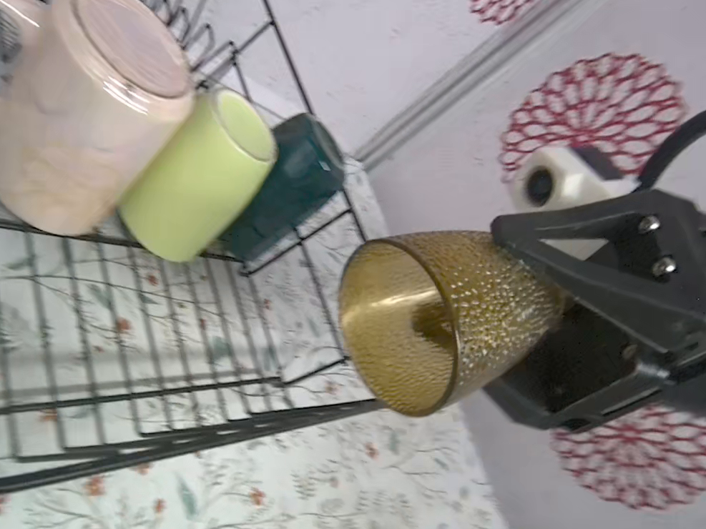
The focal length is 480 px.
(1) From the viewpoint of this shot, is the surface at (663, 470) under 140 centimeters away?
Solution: yes
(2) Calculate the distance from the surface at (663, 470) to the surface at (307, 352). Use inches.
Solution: 18.7
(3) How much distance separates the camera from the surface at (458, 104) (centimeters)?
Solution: 87.5
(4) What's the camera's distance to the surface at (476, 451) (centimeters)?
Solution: 70.9
